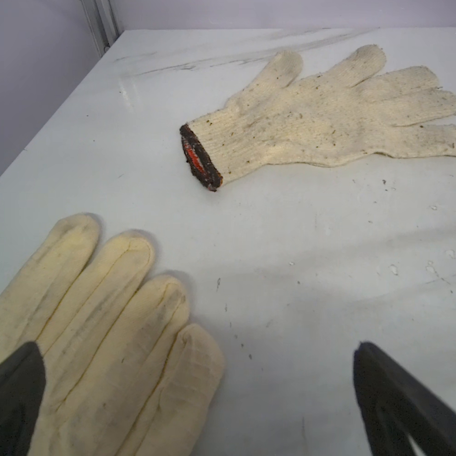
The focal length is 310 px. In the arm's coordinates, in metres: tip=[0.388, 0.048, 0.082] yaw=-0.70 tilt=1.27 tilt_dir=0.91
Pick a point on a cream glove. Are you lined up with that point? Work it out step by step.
Cream glove: at (79, 342)
Going straight down, the gripper lands at: (219, 412)
Gap right in the picture ≈ -0.071 m
Gap up in the picture ≈ 0.028 m
Picture right, in the arm's axes = (cos(yaw), sin(yaw)) = (cos(-0.70), sin(-0.70)) = (0.765, -0.644)
Picture up, in the arm's axes = (-sin(yaw), cos(yaw)) = (0.644, 0.765)
Move = gap right · picture right + gap up · picture up = -0.071 · (0.765, -0.644) + 0.028 · (0.644, 0.765) = (-0.036, 0.067) m
Goal = tip + move = (0.388, 0.048) + (-0.036, 0.067) = (0.352, 0.115) m
Distance to move = √((-0.036)² + 0.067²) = 0.076 m
Lined up (within 0.02 m)? 0.076 ≥ 0.02, so no
